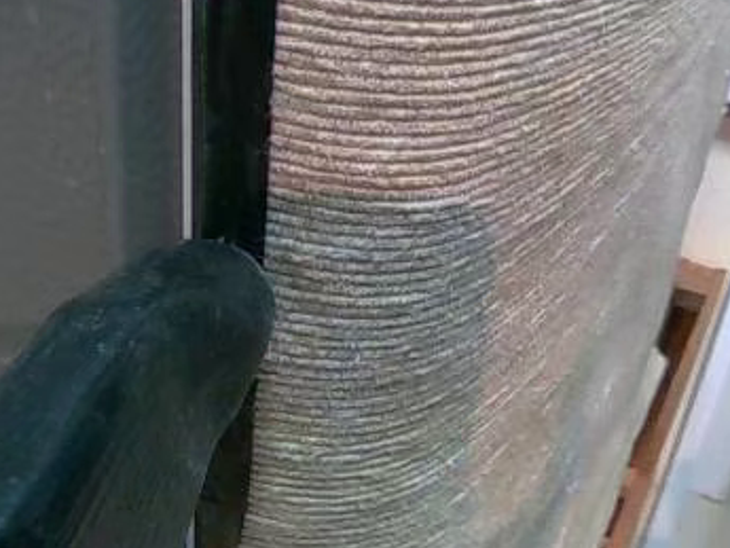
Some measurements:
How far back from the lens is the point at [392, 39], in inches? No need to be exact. about 4 inches
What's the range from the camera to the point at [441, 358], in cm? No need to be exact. about 14 centimeters
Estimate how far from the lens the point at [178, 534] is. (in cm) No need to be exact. about 9 centimeters
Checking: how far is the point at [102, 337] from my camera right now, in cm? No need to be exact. about 7 centimeters
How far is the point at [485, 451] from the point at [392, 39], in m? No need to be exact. about 0.09 meters
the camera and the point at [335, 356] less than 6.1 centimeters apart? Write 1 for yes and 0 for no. 0
